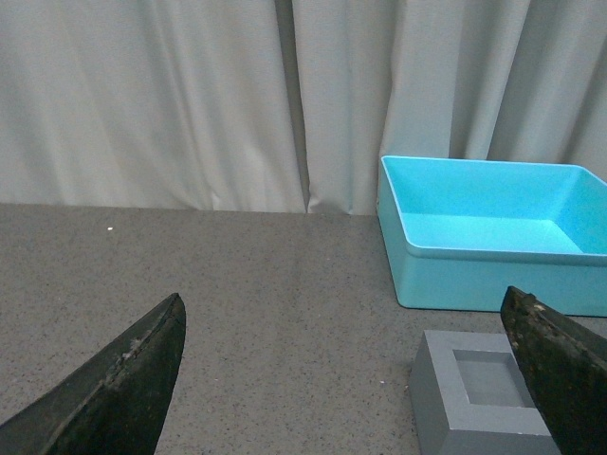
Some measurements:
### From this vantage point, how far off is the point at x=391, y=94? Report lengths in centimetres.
53.8 cm.

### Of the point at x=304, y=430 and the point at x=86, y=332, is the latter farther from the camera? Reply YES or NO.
YES.

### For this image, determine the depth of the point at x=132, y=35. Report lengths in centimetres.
50.9 cm.

